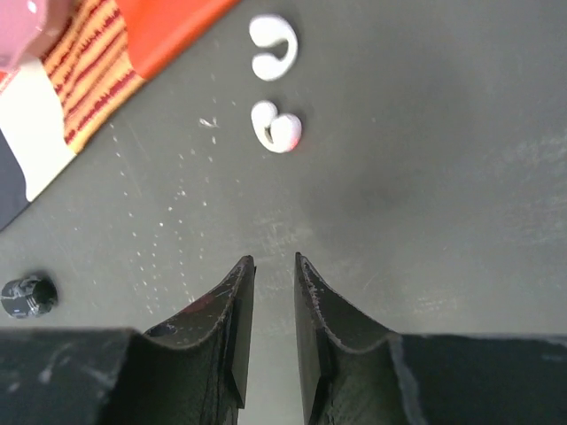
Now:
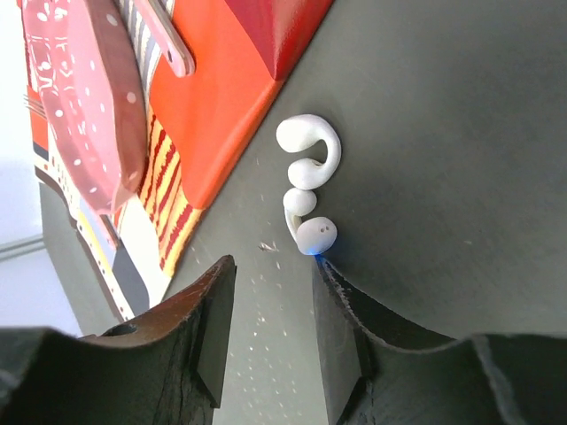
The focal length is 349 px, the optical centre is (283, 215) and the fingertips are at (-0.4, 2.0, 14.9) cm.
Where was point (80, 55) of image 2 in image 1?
out of view
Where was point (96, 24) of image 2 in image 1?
out of view
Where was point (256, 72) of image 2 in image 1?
out of view
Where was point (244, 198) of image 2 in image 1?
[191, 75]
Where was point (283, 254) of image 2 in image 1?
[222, 130]
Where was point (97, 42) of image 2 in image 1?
out of view
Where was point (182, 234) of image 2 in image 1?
[113, 103]
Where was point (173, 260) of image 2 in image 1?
[87, 133]
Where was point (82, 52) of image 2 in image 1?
out of view
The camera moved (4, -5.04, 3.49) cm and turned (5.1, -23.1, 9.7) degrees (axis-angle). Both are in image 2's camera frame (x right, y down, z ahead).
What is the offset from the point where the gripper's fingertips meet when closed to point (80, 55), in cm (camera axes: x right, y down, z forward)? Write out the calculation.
Same point in image 1: out of view, so can't triangulate
Depth ~ 26.4 cm
Right of the camera ~ -15.6 cm
Down from the camera ~ -12.3 cm
Offset = (right, down, depth) - fingertips = (-15.6, -12.3, 26.4) - (-0.4, 2.0, 14.9) = (-15.2, -14.3, 11.5) cm
Between the fingers? no
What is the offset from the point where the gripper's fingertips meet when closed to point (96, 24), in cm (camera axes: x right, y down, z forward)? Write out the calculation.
Same point in image 1: out of view, so can't triangulate
Depth ~ 19.7 cm
Right of the camera ~ -10.8 cm
Down from the camera ~ -11.0 cm
Offset = (right, down, depth) - fingertips = (-10.8, -11.0, 19.7) - (-0.4, 2.0, 14.9) = (-10.4, -13.0, 4.8) cm
Between the fingers? no
